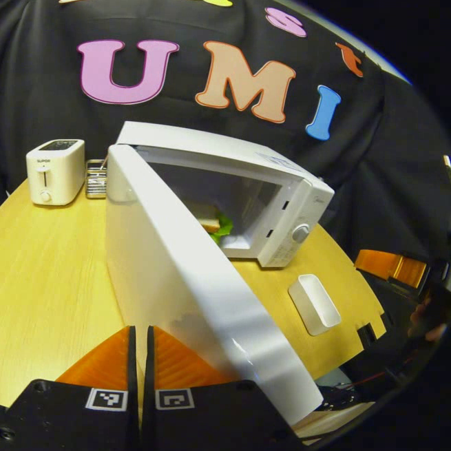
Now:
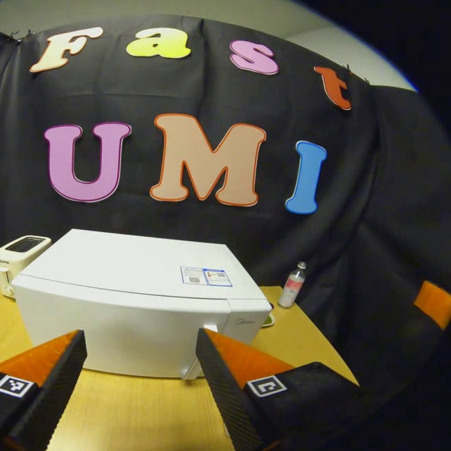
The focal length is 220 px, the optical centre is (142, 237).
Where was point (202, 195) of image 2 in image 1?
[240, 106]
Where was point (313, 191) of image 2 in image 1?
[328, 123]
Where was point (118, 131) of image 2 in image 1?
[165, 47]
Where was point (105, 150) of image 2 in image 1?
[150, 61]
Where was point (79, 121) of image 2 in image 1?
[120, 38]
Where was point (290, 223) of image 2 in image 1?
[307, 146]
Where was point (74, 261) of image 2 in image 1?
[174, 138]
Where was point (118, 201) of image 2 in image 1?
[158, 104]
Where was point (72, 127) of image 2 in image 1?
[113, 42]
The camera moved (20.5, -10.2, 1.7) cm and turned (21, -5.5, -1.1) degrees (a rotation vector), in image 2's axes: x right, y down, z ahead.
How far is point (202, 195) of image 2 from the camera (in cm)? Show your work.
Match in image 1: (240, 106)
Lens distortion: too large to triangulate
Depth by eye ≈ 64.3 cm
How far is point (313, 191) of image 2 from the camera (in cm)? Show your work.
Match in image 1: (328, 123)
Lens distortion: too large to triangulate
Depth by eye ≈ 55.9 cm
